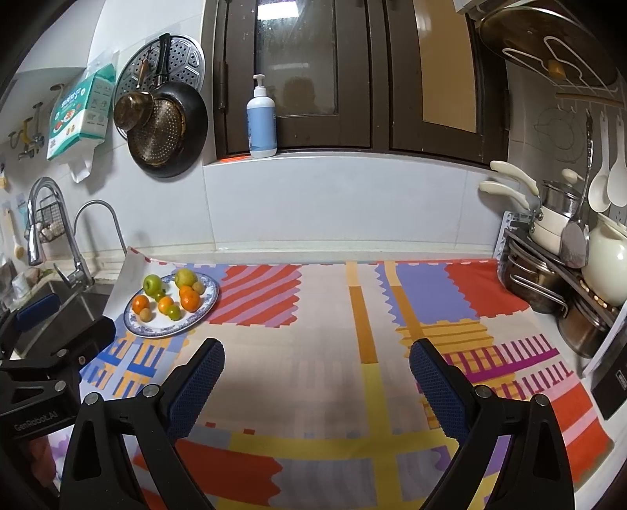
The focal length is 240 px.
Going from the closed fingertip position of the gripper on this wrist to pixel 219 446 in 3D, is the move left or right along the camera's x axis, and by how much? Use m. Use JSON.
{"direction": "left", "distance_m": 0.112}

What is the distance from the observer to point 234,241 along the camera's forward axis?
1.768ft

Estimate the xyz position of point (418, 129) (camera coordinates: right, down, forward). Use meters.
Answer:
(0.233, -0.323, 0.454)

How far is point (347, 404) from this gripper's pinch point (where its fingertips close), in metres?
0.185

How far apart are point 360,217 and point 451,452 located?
0.456 meters

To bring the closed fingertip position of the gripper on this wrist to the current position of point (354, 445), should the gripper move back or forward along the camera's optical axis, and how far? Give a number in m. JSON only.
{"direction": "forward", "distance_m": 0.082}

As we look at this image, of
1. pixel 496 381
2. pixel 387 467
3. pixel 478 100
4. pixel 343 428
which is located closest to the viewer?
pixel 387 467

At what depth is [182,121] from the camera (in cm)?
35.6

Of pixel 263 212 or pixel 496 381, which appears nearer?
pixel 496 381

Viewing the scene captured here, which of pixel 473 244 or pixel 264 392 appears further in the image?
pixel 473 244

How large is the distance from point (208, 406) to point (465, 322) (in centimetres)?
42.9

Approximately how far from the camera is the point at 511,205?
459 mm

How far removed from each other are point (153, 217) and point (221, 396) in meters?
0.484

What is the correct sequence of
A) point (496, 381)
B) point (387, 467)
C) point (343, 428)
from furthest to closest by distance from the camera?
1. point (496, 381)
2. point (343, 428)
3. point (387, 467)

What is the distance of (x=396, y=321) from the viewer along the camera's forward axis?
1.276ft

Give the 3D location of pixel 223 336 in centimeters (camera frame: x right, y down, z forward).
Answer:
(-15.1, 10.8, 36.1)

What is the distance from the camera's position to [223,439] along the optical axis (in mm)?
211

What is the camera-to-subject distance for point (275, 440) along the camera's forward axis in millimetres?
217

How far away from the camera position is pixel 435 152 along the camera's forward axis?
477mm

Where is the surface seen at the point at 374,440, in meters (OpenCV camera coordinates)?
(0.063, 0.189, 0.214)

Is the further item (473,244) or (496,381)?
(473,244)

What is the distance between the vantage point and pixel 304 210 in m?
0.499

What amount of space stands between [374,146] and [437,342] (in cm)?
42.4

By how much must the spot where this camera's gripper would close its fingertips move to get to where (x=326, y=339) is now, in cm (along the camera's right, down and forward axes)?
(1.2, 7.0, 23.0)

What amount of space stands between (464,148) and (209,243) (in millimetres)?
672

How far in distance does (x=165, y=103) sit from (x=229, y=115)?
0.532 ft

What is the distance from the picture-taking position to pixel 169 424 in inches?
2.19
